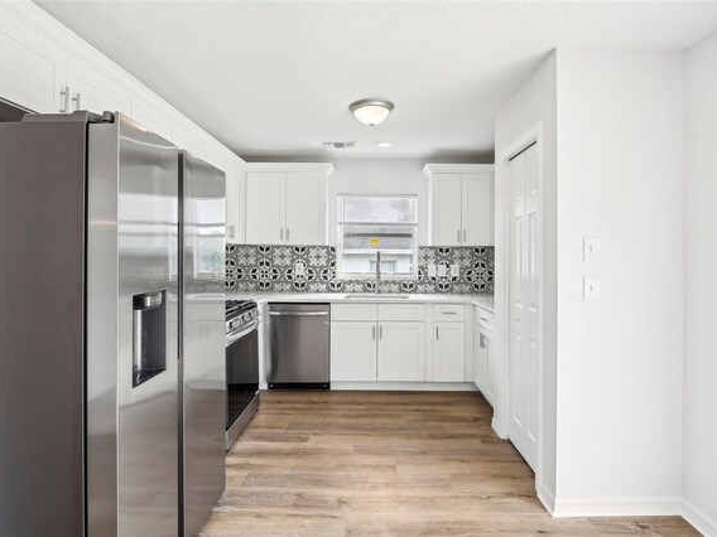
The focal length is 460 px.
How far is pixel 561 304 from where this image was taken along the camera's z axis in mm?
2327

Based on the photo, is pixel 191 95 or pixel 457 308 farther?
pixel 457 308

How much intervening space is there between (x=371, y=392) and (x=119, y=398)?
3.24m

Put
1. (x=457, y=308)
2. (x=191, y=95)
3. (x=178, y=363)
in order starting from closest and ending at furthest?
(x=178, y=363)
(x=191, y=95)
(x=457, y=308)

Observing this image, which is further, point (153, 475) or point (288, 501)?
point (288, 501)

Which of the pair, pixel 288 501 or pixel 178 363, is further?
pixel 288 501

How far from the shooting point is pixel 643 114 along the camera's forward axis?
92.2 inches

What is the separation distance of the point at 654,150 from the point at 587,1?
860 mm

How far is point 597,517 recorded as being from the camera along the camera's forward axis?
90.9 inches

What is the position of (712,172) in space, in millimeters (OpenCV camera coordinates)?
(1678, -458, 2150)

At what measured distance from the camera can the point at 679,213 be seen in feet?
7.68

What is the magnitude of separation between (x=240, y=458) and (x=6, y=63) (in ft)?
7.87

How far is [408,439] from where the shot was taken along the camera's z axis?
329 centimetres

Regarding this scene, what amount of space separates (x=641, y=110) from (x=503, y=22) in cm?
89

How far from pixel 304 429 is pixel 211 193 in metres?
2.06

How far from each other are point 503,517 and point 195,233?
202cm

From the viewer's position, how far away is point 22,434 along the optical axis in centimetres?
146

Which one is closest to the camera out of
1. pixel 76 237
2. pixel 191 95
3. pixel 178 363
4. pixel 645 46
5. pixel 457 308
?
pixel 76 237

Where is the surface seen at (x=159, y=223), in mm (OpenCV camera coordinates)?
(-722, -163, 1696)

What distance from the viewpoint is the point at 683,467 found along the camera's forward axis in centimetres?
234

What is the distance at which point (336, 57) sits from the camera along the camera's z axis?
251 cm

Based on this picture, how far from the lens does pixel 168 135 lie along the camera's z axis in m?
3.16

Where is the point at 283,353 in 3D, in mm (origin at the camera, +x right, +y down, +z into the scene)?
(-725, 824, 4486)
